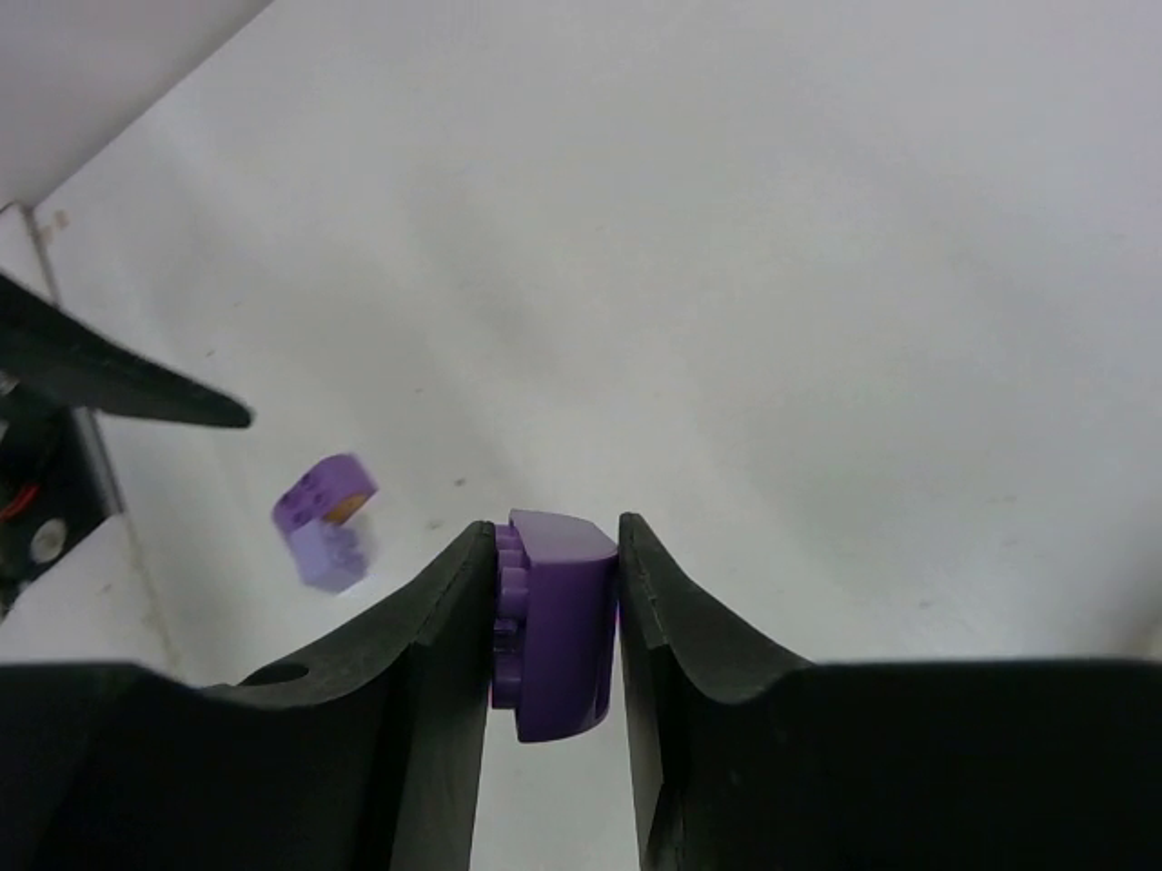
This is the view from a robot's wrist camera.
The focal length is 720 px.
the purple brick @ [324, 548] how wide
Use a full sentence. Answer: The purple brick @ [324, 548] measures 3 cm across.
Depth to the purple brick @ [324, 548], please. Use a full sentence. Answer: The photo places the purple brick @ [324, 548] at a depth of 38 cm.
